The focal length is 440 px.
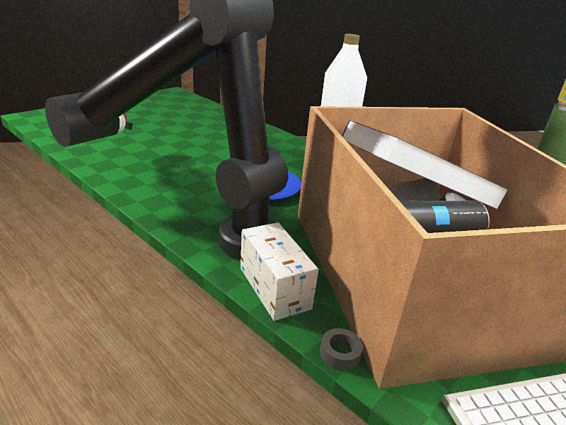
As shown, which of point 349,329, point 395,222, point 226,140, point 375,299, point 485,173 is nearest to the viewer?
point 395,222

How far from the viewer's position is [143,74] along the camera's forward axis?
0.639m

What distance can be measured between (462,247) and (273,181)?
0.323 meters

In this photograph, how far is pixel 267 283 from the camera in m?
0.608

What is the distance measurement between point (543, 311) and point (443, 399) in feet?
0.521

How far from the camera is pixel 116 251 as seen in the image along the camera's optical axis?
2.229 meters

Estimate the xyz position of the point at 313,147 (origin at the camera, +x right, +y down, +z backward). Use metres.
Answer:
(0.052, -0.109, -0.738)

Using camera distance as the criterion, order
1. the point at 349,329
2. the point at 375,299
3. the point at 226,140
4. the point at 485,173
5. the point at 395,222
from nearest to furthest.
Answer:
the point at 395,222
the point at 375,299
the point at 349,329
the point at 485,173
the point at 226,140

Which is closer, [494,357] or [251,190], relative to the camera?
[494,357]

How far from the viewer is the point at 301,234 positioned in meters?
0.804

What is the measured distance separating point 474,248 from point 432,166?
22.1cm

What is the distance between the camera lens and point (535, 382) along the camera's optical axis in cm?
53.7

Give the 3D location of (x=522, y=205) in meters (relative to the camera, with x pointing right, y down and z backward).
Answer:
(0.371, -0.010, -0.675)

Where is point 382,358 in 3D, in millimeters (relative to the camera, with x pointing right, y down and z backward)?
(117, 172, -515)

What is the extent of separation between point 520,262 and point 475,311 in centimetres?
7.3

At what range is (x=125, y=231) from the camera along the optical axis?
239.0cm

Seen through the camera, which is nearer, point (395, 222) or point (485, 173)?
point (395, 222)

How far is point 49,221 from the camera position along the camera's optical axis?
241.2cm

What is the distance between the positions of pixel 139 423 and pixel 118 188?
946mm

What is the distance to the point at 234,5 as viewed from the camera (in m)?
0.558

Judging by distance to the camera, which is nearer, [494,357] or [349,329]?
[494,357]

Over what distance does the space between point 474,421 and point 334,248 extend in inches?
11.20

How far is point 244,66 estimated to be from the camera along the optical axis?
60.6cm
